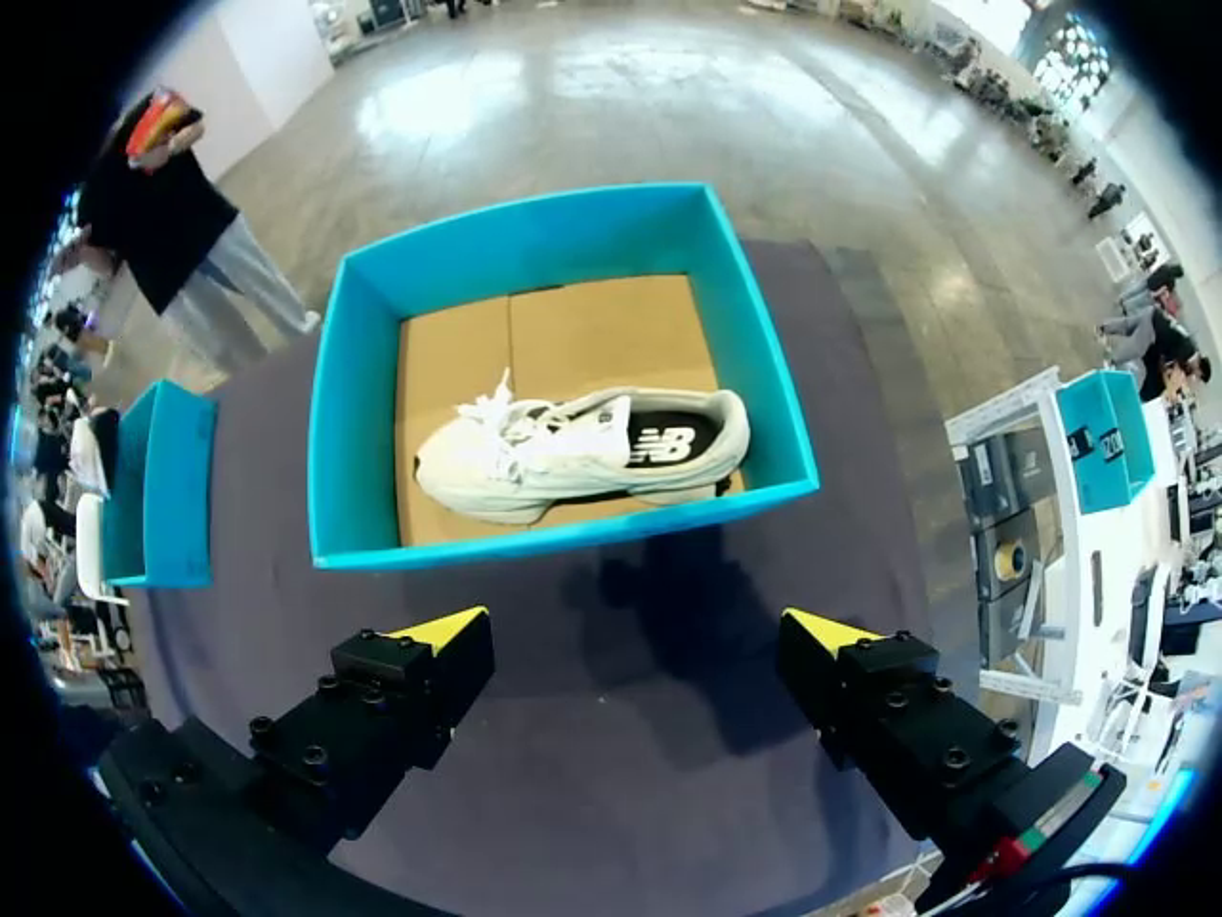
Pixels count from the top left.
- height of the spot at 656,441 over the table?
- The spot at 656,441 is 5.1 centimeters above the table.
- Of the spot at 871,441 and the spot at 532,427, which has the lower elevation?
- Of the spot at 871,441 and the spot at 532,427, the spot at 871,441 is lower.
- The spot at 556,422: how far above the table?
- Relative to the table, the height of the spot at 556,422 is 9.5 centimeters.
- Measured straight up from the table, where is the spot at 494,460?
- The spot at 494,460 is 8.5 centimeters above the table.
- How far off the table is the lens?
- The lens's height over the table is 38.1 centimeters.
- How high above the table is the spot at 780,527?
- Measured up from the table, the spot at 780,527 is at 0.0 centimeters.
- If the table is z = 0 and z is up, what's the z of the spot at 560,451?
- Relative to the table, the height of the spot at 560,451 is 11.2 centimeters.
